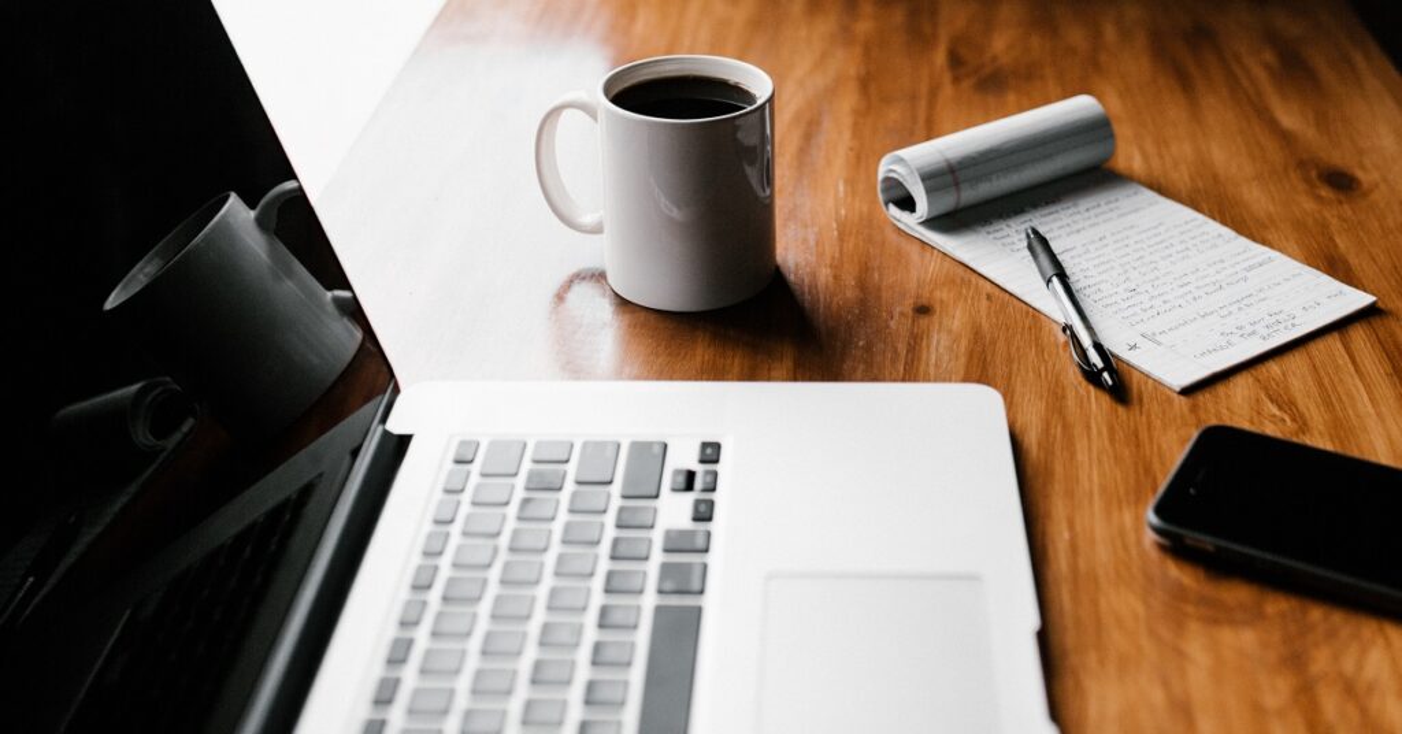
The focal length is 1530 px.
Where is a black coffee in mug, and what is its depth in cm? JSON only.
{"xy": [685, 97], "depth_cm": 71.3}
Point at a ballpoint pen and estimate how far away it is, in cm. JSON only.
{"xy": [1072, 317], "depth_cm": 70.9}
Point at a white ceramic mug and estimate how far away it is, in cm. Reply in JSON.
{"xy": [677, 188], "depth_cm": 68.7}
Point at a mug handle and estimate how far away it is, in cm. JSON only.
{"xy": [552, 166], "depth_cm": 74.6}
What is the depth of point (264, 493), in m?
0.579
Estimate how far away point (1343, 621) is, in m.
0.568
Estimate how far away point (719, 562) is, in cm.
58.1
